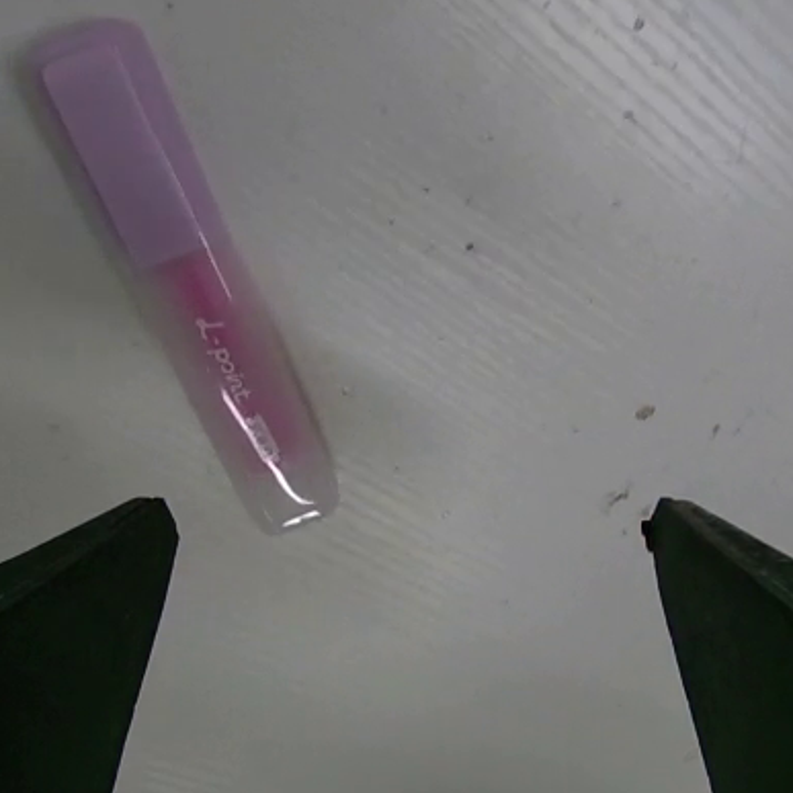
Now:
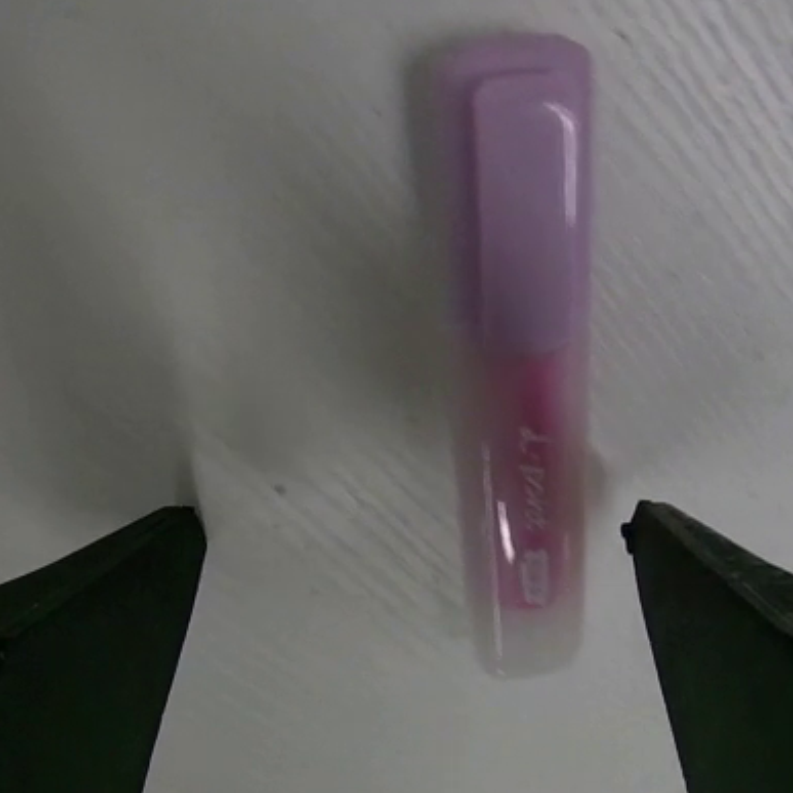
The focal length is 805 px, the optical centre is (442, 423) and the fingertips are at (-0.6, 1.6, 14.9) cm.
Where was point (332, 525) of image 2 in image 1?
[109, 447]
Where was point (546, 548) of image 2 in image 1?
[259, 413]
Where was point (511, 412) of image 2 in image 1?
[186, 311]
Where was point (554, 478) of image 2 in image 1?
[239, 354]
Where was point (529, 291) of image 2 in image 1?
[155, 214]
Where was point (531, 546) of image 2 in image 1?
[248, 414]
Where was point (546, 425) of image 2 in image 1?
[214, 313]
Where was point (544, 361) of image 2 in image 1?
[189, 264]
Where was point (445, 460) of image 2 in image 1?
[165, 367]
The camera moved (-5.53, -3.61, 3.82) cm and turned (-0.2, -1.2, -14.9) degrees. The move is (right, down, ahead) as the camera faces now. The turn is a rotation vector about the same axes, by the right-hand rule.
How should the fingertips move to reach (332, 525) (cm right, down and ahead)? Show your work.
Match in image 1: (109, 447)
Lens distortion: small
Corrected for the turn = (109, 447) rotated by (0.2, 1.2, 14.9) degrees = (134, 360)
Shift in x = 134 - 332 = -198 px
Pixels from centre = 134 - 442 = -308 px
Depth = (focal length · move right - pixels from centre · move ahead) / shift = (805 · (-5.53) - (-308) · 3.82) / (-198) = (-4451.65 - (-1176.56)) / (-198) = -3275.09 / (-198) = 16.5 cm
Right of the camera = (x - centre x) · depth / focal length = (332 - 442) · 16.5 / 805 = -2.3 cm
Down from the camera = (y - centre y) · depth / focal length = (525 - 423) · 16.5 / 805 = 2.1 cm
From the fingertips = (right, down, depth) - fingertips = (-2.3, 2.1, 16.5) - (-0.6, 1.6, 14.9) = (-1.7, 0.5, 1.6) cm
Would the fingertips close on that exact spot? maybe
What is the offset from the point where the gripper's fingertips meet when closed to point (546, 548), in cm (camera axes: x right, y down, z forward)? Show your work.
Match in image 1: (259, 413)
Lens distortion: small
Corrected for the turn = (259, 413) rotated by (0.2, 1.2, 14.9) degrees = (285, 366)
Shift in x = 285 - 546 = -261 px
Pixels from centre = 285 - 442 = -157 px
Depth = (focal length · move right - pixels from centre · move ahead) / shift = (805 · (-5.53) - (-157) · 3.82) / (-261) = (-4451.65 - (-599.74)) / (-261) = -3851.91 / (-261) = 14.8 cm
Right of the camera = (x - centre x) · depth / focal length = (546 - 442) · 14.8 / 805 = 1.9 cm
Down from the camera = (y - centre y) · depth / focal length = (548 - 423) · 14.8 / 805 = 2.3 cm
From the fingertips = (right, down, depth) - fingertips = (1.9, 2.3, 14.8) - (-0.6, 1.6, 14.9) = (2.5, 0.7, -0.1) cm
Would the fingertips close on that exact spot? maybe
